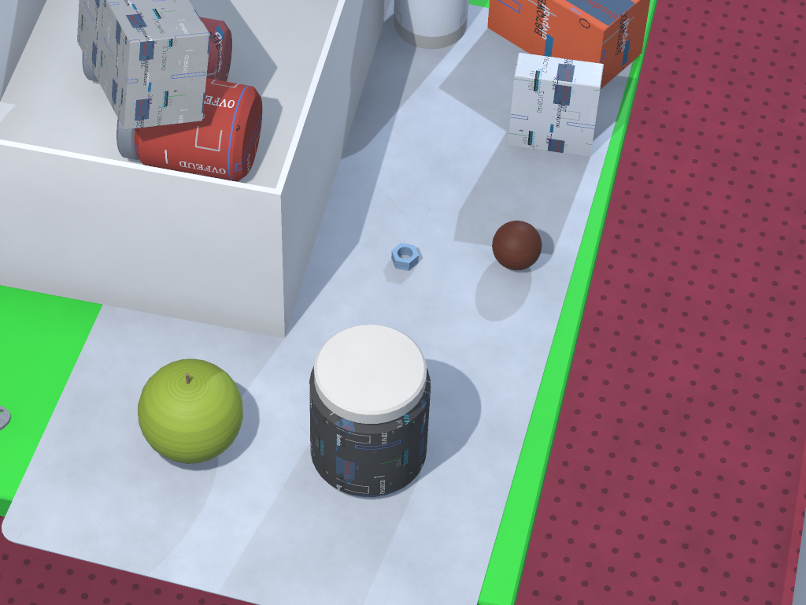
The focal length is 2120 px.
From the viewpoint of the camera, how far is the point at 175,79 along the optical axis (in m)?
1.63

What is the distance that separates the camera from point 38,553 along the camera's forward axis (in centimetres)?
226.2

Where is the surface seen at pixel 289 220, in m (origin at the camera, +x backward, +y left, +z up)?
(-1.572, 0.085, 0.061)

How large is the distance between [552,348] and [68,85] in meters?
0.48

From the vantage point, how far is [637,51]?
184.4cm

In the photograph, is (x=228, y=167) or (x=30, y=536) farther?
(x=228, y=167)

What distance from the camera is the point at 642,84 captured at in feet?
8.91

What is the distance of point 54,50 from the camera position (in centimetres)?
183.3

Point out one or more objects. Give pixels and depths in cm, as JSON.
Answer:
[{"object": "nut", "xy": [404, 251], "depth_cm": 170.2}, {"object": "jar", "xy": [369, 410], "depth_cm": 147.8}]

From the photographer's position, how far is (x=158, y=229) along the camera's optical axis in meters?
1.58

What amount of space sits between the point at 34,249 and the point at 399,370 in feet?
1.06

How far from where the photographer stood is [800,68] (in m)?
2.74

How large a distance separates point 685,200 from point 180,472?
3.850 feet

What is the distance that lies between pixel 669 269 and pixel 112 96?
1038mm

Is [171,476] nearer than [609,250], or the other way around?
[171,476]

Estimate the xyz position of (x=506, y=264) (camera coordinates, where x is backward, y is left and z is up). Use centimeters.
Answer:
(-167.9, -8.2, 3.0)

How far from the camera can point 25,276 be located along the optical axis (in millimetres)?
1659

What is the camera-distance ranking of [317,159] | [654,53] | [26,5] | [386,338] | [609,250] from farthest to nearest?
[654,53] > [609,250] > [26,5] > [317,159] > [386,338]
